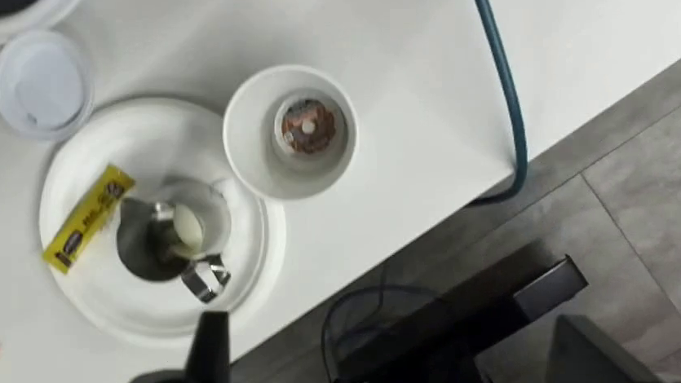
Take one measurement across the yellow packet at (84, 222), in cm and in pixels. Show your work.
Real span ≈ 11.0 cm
Edges: (50, 265), (124, 172)
Span in the image = √((124 − 50)² + (265 − 172)²) = 119 px
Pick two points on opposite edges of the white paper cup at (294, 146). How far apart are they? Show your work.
Real span ≈ 8.8 cm
Edges: (268, 68), (311, 197)
Span in the image = √((311 − 268)² + (197 − 68)²) = 136 px
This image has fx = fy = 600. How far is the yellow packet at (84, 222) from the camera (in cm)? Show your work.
Distance = focal length × real span ÷ span in the image = 600 × 11.0 ÷ 119 = 55.5 cm
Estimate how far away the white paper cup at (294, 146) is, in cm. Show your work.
Distance = focal length × real span ÷ span in the image = 600 × 8.8 ÷ 136 = 38.8 cm
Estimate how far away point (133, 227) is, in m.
0.450
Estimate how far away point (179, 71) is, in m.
0.513
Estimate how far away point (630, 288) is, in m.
1.291
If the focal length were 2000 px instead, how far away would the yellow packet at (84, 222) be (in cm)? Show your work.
Distance = focal length × real span ÷ span in the image = 2000 × 11.0 ÷ 119 = 184.9 cm
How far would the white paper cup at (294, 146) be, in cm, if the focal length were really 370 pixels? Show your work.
Distance = focal length × real span ÷ span in the image = 370 × 8.8 ÷ 136 = 23.9 cm
